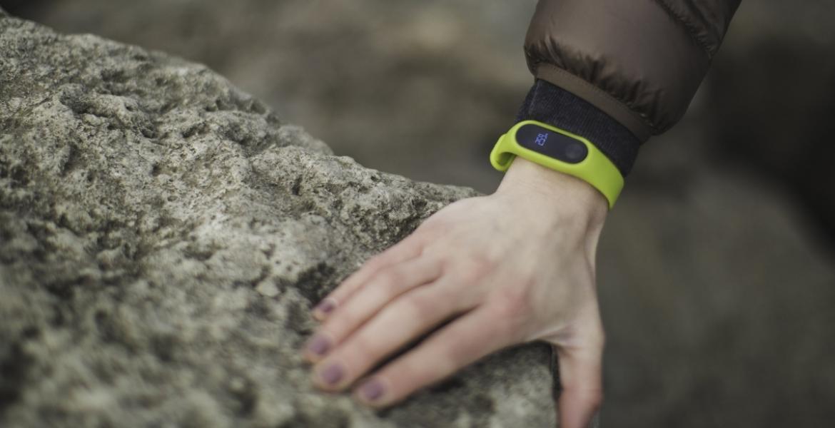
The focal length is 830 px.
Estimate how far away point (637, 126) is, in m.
0.395
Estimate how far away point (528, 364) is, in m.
0.351
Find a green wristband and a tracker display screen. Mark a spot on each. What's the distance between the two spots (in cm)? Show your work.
Green wristband: pixel (559, 155), depth: about 38.3 cm
Tracker display screen: pixel (551, 143), depth: about 38.7 cm
Difference across the image: about 0.6 cm
Depth difference = 38.7 - 38.3 = 0.4 cm
Distance = sqrt(difference across the image^2 + depth difference^2) = sqrt(0.6^2 + 0.4^2) = 0.7 cm
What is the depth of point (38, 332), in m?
0.300
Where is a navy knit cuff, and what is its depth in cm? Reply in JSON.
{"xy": [580, 122], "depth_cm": 38.8}
